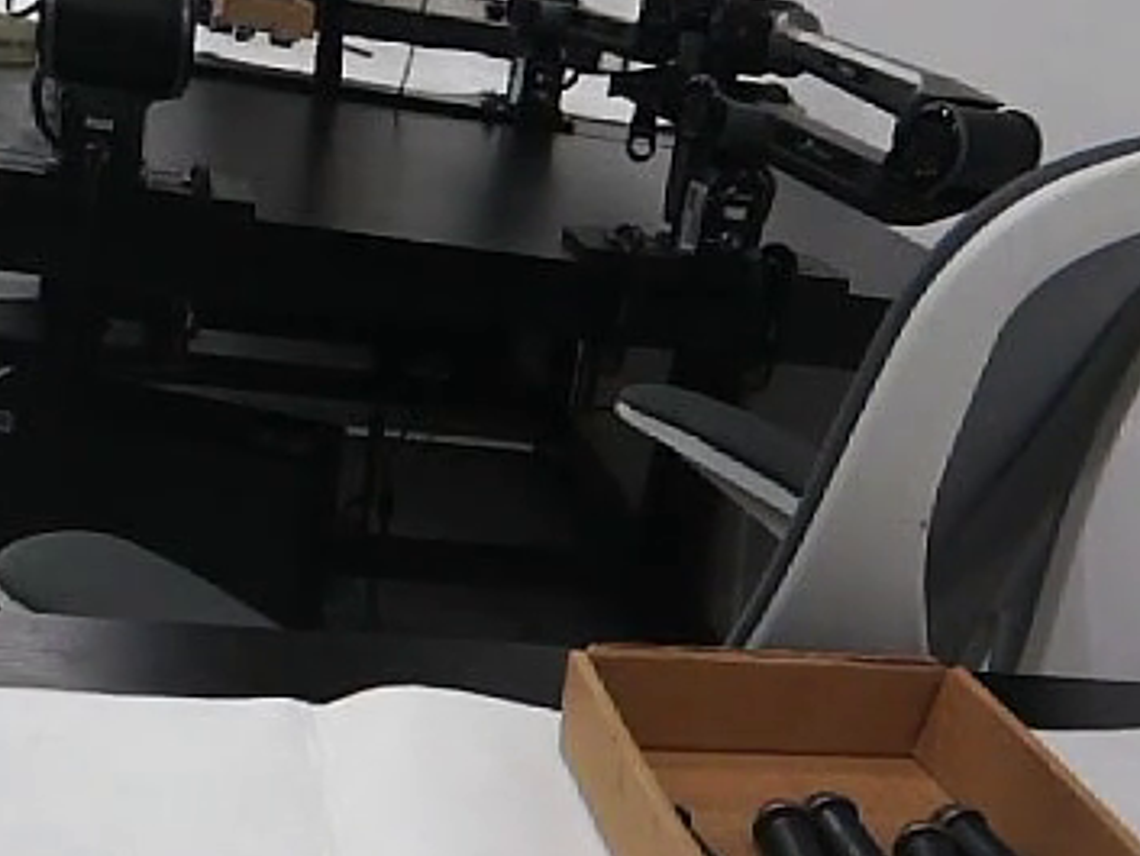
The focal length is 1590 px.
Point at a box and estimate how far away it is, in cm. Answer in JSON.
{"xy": [715, 734], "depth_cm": 58.6}
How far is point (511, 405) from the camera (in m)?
2.86
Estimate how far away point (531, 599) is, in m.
2.18
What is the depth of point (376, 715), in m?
0.57
